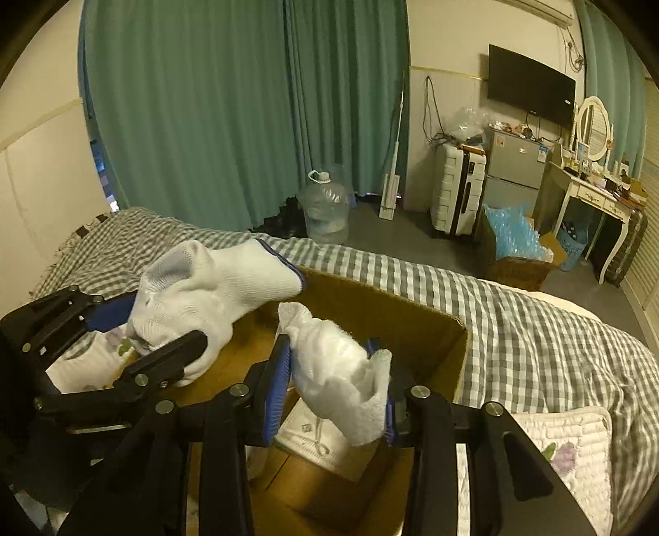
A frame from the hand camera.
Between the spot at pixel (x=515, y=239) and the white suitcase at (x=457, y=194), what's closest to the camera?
the spot at pixel (x=515, y=239)
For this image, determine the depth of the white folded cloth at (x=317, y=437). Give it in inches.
7.3 inches
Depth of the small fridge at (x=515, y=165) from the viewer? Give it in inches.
43.1 inches
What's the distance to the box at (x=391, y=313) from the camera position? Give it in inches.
7.3 inches
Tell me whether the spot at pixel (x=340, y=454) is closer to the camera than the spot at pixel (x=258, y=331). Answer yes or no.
yes
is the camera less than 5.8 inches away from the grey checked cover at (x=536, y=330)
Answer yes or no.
no
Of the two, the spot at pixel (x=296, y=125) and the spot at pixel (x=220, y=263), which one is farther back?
the spot at pixel (x=296, y=125)
